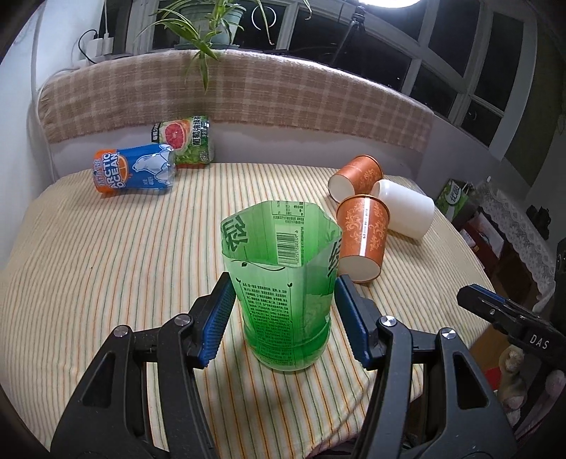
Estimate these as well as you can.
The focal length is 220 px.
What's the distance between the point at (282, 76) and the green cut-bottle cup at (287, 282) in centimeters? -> Approximately 35.3 cm.
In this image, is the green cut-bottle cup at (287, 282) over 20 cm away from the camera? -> no
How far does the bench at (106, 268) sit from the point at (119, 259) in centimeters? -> Just about 2.0 cm.
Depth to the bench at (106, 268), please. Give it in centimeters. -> Close to 17.2 cm.
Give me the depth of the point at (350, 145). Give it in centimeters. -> Depth: 45.0 cm.
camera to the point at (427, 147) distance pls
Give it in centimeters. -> About 51.3 cm.
